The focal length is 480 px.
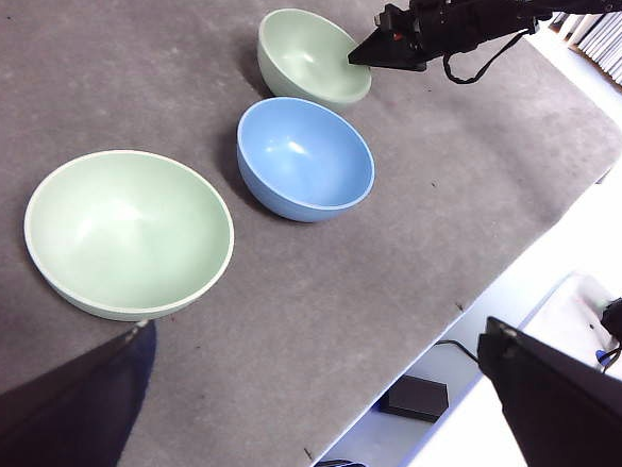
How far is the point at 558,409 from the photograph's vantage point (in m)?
0.085

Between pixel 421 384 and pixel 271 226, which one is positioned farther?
pixel 421 384

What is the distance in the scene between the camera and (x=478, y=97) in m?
0.758

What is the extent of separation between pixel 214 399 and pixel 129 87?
0.323 meters

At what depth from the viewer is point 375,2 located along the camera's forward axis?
2.646 ft

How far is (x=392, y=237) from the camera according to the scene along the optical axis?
51.7 centimetres

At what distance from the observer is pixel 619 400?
7.5cm

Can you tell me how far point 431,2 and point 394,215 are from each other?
0.748 feet

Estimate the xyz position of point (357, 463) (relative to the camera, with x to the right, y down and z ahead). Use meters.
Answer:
(0.008, 0.037, 0.078)

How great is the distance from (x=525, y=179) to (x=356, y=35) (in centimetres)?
32.4

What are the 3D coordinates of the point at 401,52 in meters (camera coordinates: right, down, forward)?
(0.102, -0.205, 0.549)

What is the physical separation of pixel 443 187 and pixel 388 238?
13.2cm

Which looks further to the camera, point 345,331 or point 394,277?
point 394,277

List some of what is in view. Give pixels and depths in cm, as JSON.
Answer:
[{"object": "floor", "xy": [396, 434], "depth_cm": 5.6}]

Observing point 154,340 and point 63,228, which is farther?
point 63,228

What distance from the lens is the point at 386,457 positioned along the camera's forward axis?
2.39 inches

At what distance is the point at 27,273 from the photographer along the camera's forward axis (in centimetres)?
35.9

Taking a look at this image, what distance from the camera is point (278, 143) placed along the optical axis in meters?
0.504
